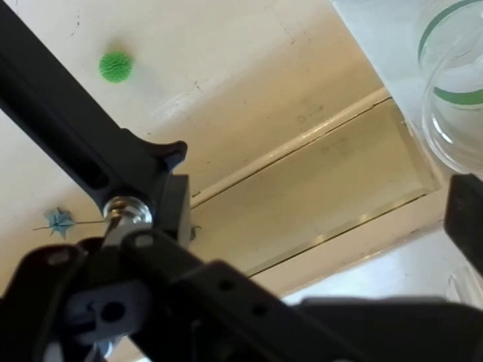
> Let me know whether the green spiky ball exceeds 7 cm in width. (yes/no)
no
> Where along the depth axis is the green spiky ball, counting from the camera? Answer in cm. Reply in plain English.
The green spiky ball lies at roughly 60.6 cm from the camera.
